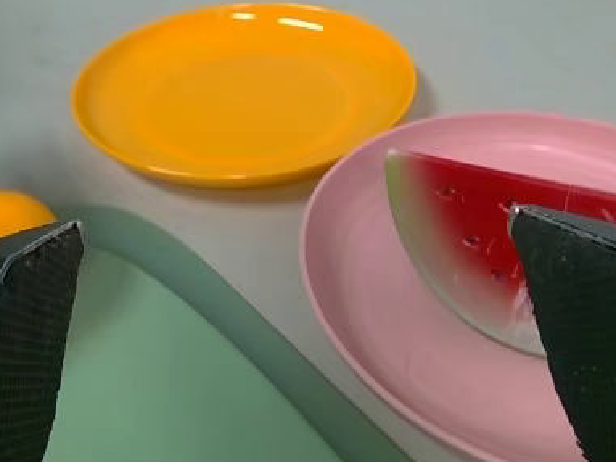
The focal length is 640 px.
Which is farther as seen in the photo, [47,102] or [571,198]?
[47,102]

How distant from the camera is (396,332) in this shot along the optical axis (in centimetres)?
24.3

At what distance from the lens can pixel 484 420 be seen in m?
0.22

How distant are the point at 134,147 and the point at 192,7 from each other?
0.661 feet

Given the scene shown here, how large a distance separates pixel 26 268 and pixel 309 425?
0.513 feet

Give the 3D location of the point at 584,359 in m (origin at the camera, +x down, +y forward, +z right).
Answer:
(0.017, 0.088, 0.036)

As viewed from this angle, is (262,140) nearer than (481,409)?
No

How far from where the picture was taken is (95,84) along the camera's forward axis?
375 mm

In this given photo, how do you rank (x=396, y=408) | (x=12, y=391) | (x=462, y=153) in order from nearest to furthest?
(x=12, y=391) → (x=396, y=408) → (x=462, y=153)

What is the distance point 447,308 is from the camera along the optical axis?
0.25 metres

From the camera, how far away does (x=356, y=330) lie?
241mm

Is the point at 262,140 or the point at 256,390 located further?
the point at 262,140

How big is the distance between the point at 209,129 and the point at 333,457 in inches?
8.07

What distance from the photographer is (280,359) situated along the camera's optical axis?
0.24m

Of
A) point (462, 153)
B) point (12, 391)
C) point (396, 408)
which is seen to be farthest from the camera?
point (462, 153)

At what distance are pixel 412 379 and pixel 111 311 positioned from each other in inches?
4.61

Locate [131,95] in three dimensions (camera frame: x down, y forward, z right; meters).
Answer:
(-0.083, 0.378, -0.109)

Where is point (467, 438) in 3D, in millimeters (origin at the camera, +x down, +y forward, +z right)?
(65, 209, 49)

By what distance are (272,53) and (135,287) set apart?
0.22m

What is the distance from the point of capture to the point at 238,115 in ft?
1.20

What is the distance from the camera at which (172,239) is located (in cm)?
28.4

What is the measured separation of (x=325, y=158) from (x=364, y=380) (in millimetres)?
130

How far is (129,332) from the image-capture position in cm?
24.1
